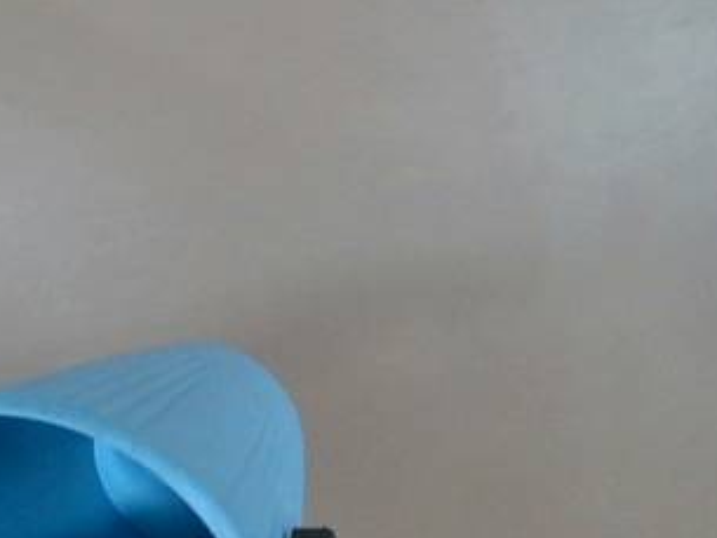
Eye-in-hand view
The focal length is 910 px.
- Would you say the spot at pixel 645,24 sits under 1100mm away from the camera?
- yes
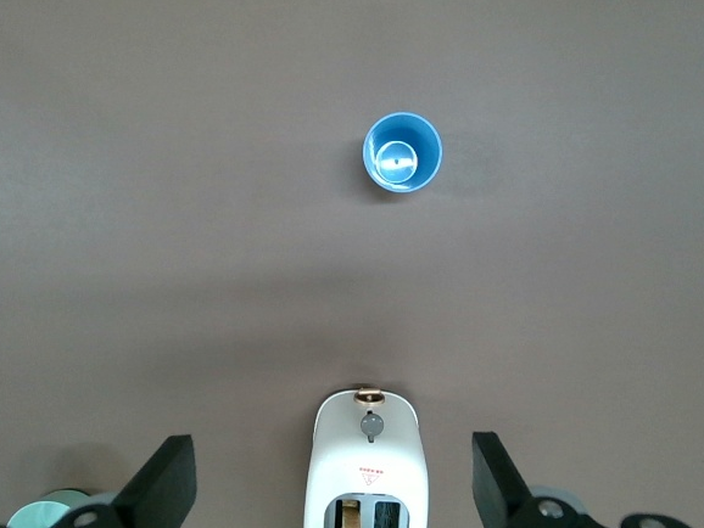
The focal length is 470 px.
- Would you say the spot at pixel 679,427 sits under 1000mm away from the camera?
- yes
